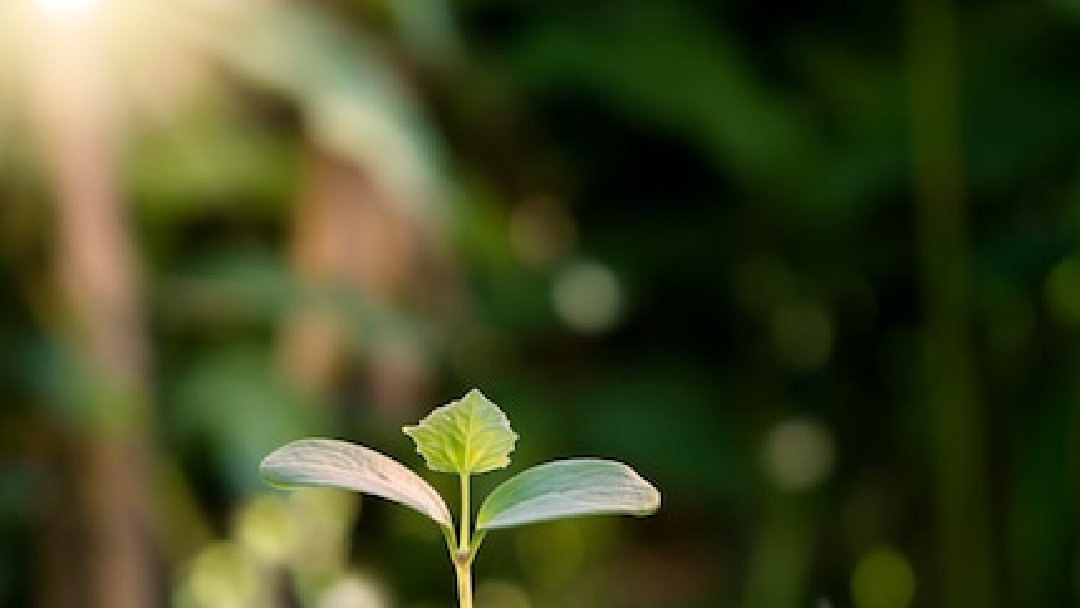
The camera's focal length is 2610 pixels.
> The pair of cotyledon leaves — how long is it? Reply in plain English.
Maybe 0.08 m.
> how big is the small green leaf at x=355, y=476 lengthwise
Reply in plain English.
Probably 0.04 m.
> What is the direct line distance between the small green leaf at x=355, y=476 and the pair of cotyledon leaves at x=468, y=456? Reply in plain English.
I get 0.03 m.
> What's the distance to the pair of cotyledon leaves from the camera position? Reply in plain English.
Somewhere near 0.56 m.
